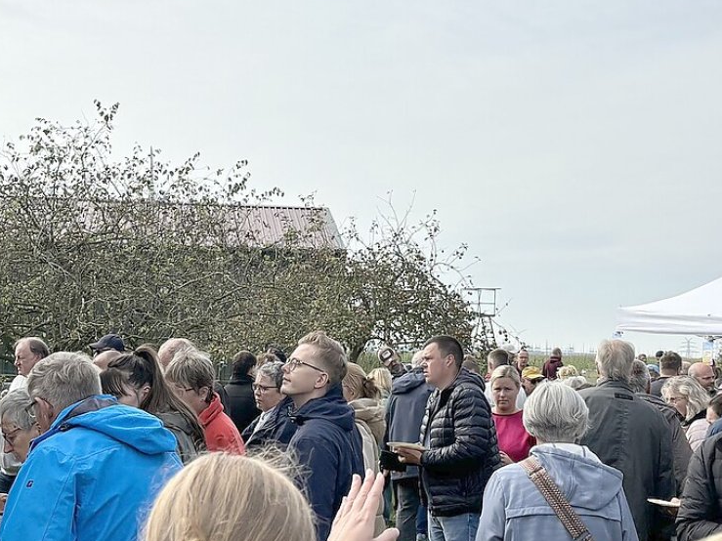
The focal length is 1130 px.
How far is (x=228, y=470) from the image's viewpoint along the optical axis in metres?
1.66

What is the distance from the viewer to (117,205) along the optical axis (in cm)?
1725

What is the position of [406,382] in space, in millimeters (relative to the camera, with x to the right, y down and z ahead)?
(364, 919, 9514)

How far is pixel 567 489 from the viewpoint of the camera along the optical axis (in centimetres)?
424

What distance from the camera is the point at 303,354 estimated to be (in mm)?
5296

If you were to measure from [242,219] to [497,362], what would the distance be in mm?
9907

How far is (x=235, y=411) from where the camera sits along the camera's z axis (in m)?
9.34

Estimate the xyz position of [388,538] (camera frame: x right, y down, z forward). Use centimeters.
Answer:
(5, 57, 245)

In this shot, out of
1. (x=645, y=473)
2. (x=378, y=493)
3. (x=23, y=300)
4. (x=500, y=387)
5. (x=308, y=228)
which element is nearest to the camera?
(x=378, y=493)

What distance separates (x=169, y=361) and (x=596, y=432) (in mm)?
2459

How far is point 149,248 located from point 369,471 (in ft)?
34.9

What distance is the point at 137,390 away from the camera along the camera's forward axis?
488 centimetres

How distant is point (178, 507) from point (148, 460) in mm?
1685

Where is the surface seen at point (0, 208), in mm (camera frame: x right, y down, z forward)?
(-5683, -970, 17364)

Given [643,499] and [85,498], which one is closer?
[85,498]

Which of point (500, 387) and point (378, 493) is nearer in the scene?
point (378, 493)

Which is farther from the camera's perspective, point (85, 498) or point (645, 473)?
point (645, 473)

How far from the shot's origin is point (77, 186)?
57.6 ft

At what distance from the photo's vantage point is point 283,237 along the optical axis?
64.9ft

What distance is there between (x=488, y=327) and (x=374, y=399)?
31.7 ft

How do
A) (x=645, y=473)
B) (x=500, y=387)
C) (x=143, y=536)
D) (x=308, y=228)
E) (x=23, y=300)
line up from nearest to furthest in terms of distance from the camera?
(x=143, y=536)
(x=645, y=473)
(x=500, y=387)
(x=23, y=300)
(x=308, y=228)

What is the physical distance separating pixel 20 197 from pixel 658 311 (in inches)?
377

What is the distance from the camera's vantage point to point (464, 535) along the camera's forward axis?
22.7ft
